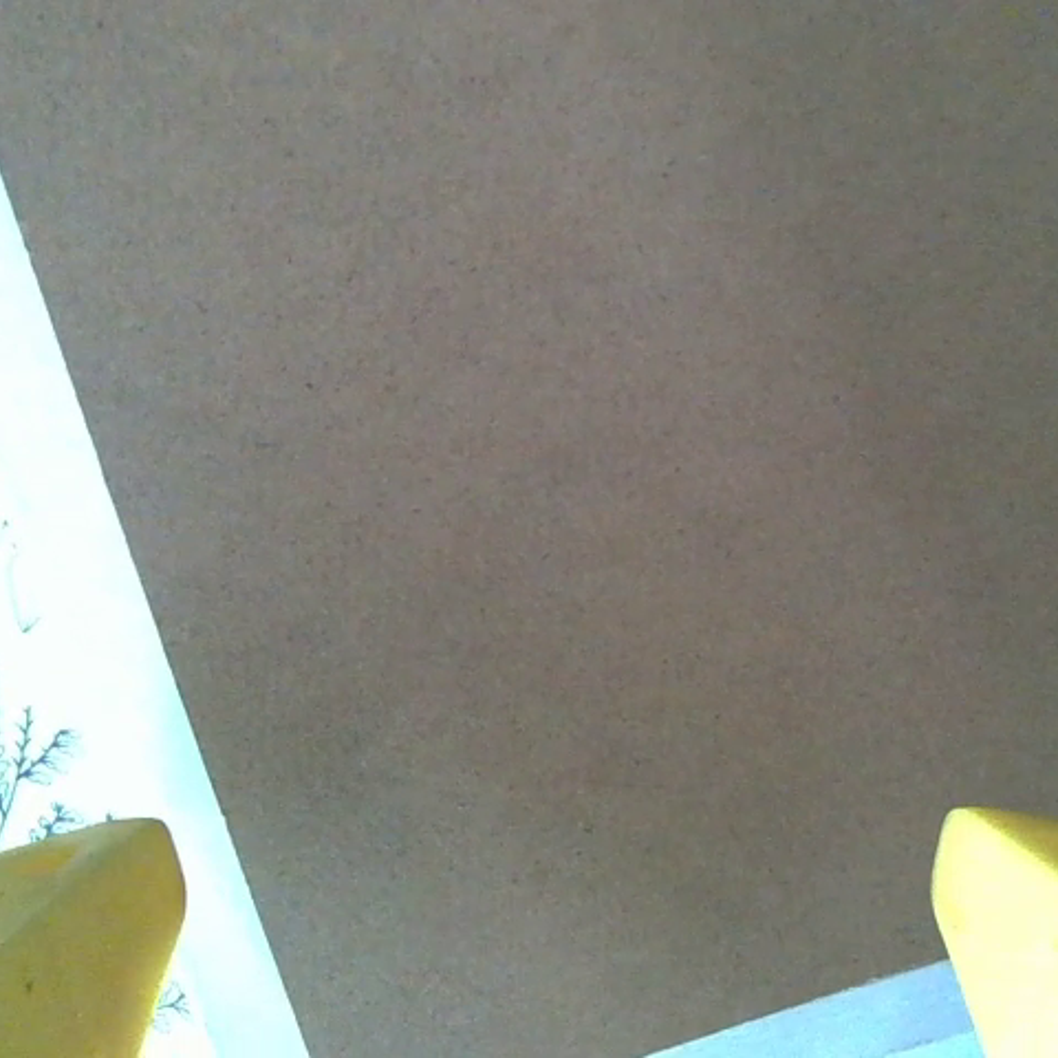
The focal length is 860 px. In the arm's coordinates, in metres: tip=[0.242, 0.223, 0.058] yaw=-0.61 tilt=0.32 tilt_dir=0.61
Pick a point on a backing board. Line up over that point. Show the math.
Backing board: pixel (609, 441)
Where the gripper would land: (523, 712)
Offset right in the image: about 0.014 m
Offset up in the image: about 0.043 m
Image right, in the arm's axes = (cos(yaw), sin(yaw)) = (cos(-0.61), sin(-0.61)) = (0.820, -0.573)
Image up, in the arm's axes = (-sin(yaw), cos(yaw)) = (0.573, 0.820)
Move = offset right * image right + offset up * image up = 0.014 * (0.820, -0.573) + 0.043 * (0.573, 0.820) = (0.036, 0.027) m
Goal = tip + move = (0.242, 0.223) + (0.036, 0.027) = (0.278, 0.250) m
Distance to move = sqrt(0.036^2 + 0.027^2) = 0.045 m
Lined up to begin with (within 0.02 m)? 0.045 >= 0.02, so no
